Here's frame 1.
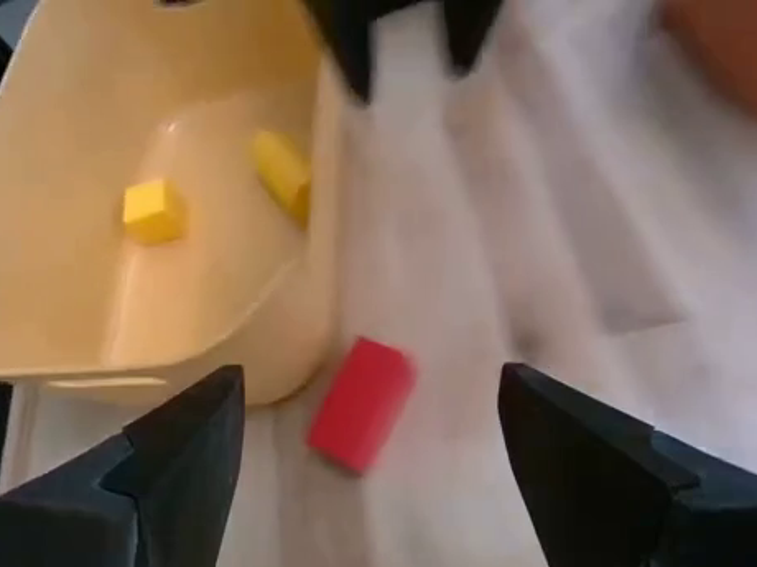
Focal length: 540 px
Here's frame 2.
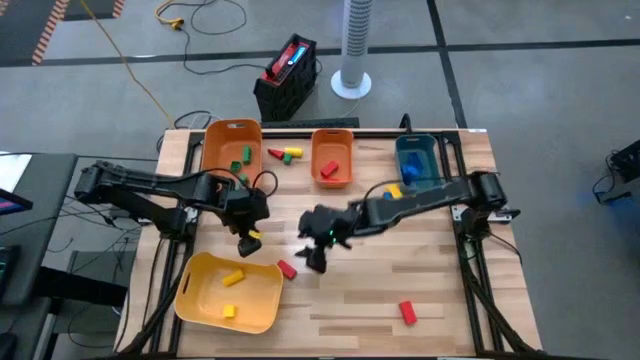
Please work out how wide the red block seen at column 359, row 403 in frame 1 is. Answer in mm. A gripper closing on the red block seen at column 359, row 403 in frame 1 needs an opening of about 35 mm.
